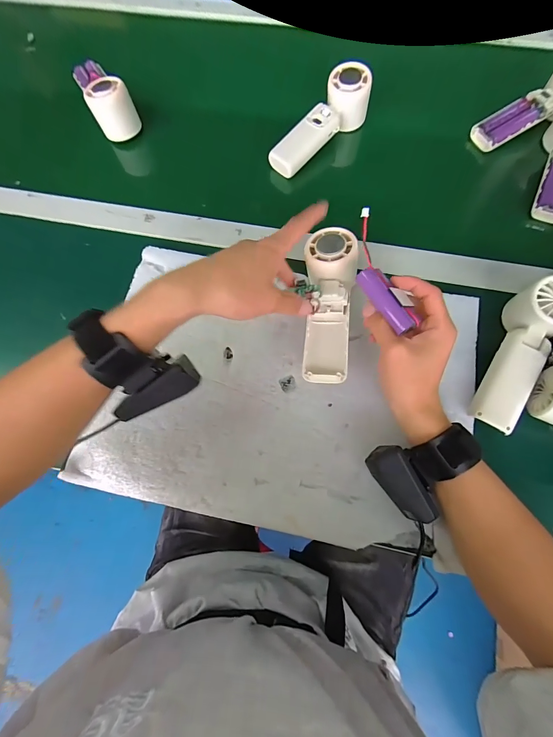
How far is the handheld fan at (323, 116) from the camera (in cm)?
44.1
